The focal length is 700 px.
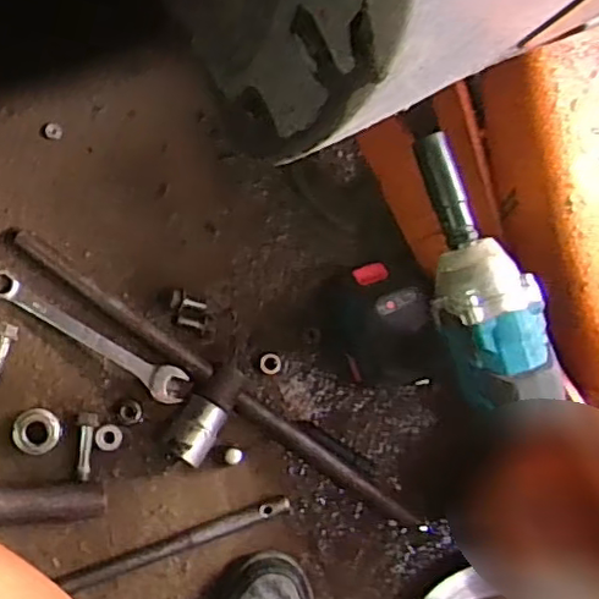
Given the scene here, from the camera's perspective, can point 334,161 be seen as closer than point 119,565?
No

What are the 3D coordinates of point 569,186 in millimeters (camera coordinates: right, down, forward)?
(192, -82, 553)

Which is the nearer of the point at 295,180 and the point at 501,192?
the point at 501,192

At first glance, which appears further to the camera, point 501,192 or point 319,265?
point 319,265

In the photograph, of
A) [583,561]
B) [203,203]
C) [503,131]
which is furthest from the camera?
[583,561]

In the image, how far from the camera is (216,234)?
680 millimetres

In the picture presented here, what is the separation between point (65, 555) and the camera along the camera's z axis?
1.937 feet

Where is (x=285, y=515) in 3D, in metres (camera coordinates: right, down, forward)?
(-0.015, 0.204, 0.662)

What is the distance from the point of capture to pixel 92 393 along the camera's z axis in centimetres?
62.4

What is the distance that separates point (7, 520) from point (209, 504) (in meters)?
0.184

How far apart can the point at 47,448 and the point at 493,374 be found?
0.374m

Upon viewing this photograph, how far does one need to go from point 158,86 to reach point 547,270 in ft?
1.246

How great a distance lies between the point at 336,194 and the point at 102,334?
0.865 ft

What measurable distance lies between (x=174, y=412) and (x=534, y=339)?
0.310m

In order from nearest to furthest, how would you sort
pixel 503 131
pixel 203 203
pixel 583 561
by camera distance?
pixel 503 131, pixel 203 203, pixel 583 561

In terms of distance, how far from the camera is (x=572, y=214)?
0.557 metres

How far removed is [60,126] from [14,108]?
4.6cm

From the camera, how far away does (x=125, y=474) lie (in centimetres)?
62.1

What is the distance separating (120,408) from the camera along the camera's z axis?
24.69 inches

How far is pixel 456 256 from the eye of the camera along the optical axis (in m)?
0.497

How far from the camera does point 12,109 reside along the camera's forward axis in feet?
2.076

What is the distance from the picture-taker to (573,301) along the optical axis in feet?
1.950

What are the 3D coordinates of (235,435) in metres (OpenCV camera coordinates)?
(-0.062, 0.129, 0.659)
